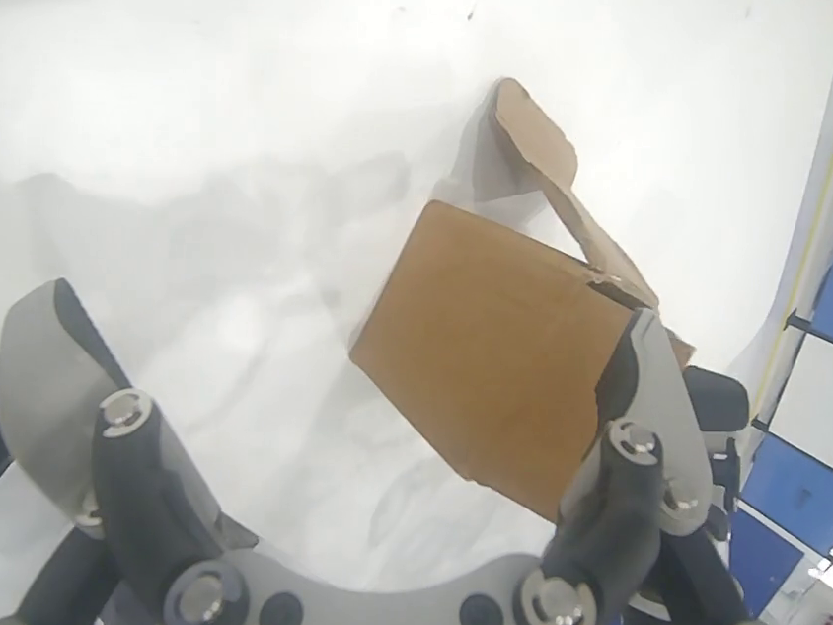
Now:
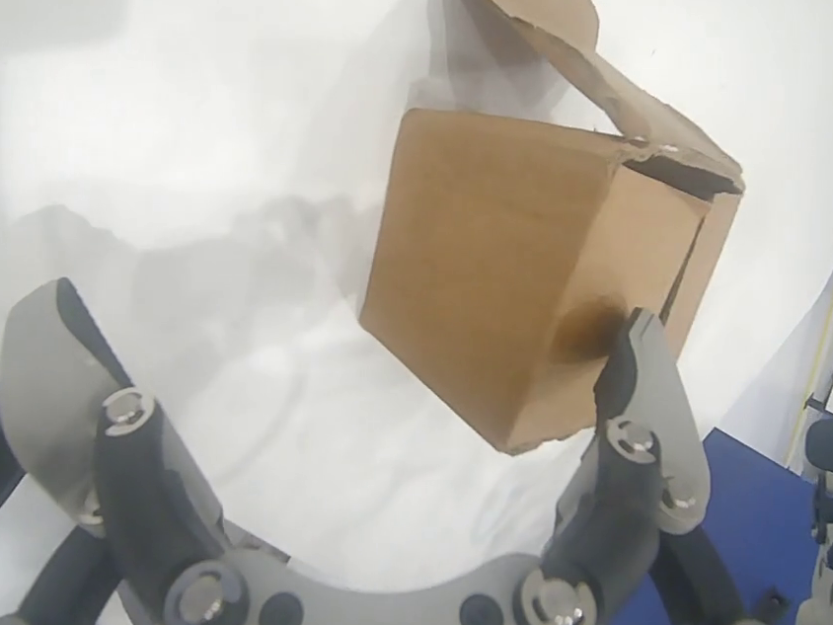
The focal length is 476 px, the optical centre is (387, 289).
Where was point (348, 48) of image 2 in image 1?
[377, 146]
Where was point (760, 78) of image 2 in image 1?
[712, 155]
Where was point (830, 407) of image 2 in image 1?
[772, 428]
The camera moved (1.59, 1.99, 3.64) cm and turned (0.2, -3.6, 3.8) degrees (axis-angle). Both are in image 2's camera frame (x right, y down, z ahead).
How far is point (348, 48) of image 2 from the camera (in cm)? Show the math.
In image 1: (377, 146)
Lens distortion: small
With the camera's turn undone = (377, 146) rotated by (-0.2, 3.6, -3.8) degrees = (397, 148)
Parallax in y = 148 - 48 = 100 px
Pixels from centre = 148 - 289 = -141 px
Depth = (focal length * move down - pixels from centre * move ahead) / parallax = (476 * 1.99 - (-141) * 3.64) / 100 = (947.24 - (-513.24)) / 100 = 1460.48 / 100 = 14.6 cm
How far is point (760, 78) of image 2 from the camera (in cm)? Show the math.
In image 1: (712, 155)
Lens distortion: too large to triangulate
Estimated depth ≈ 28.3 cm
